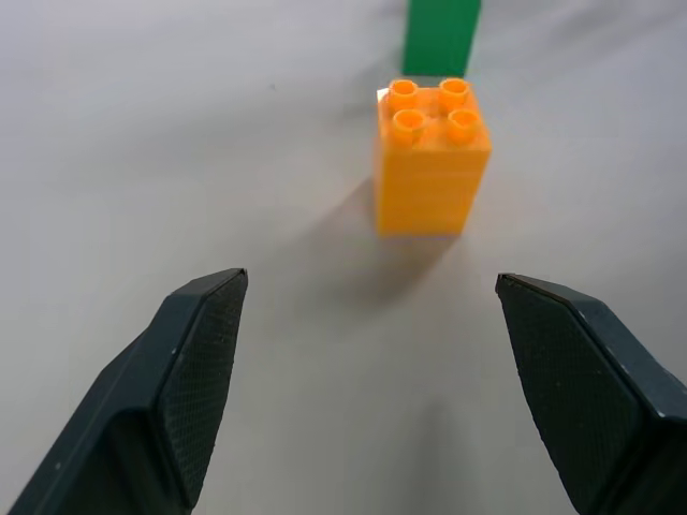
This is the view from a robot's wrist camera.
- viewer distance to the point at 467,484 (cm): 9
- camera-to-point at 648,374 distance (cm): 6
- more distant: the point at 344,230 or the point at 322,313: point at 344,230
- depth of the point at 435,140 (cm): 13
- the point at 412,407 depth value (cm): 11
